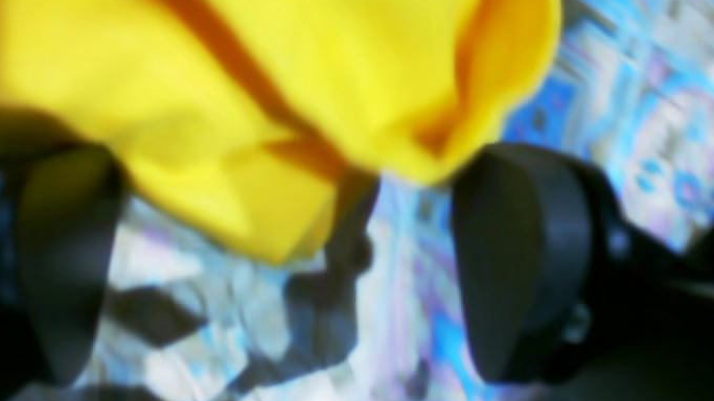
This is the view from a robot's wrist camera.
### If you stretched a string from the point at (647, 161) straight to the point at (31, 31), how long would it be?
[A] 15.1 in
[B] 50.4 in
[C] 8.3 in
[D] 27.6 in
[C]

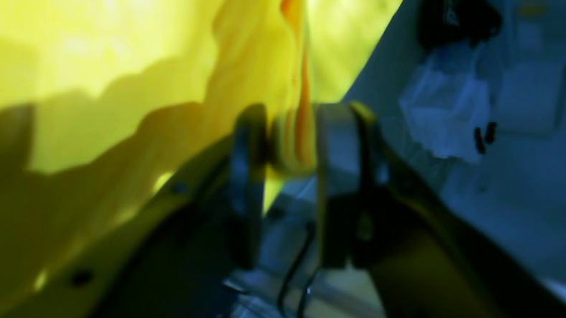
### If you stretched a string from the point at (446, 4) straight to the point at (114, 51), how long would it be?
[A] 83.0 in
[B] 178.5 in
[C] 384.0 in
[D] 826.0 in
[A]

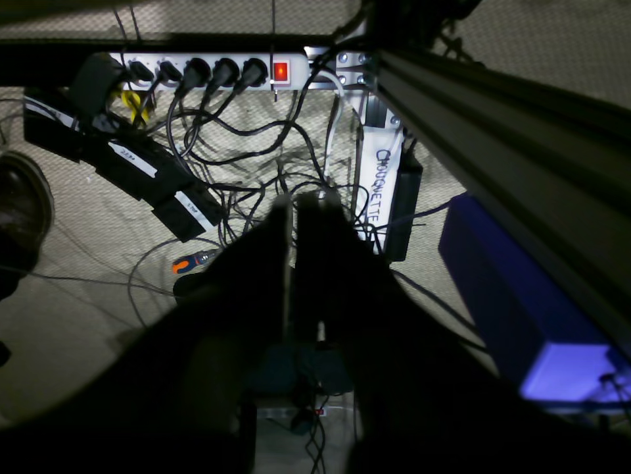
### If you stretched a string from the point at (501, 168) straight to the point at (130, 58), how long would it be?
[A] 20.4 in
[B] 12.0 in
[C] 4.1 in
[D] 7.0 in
[A]

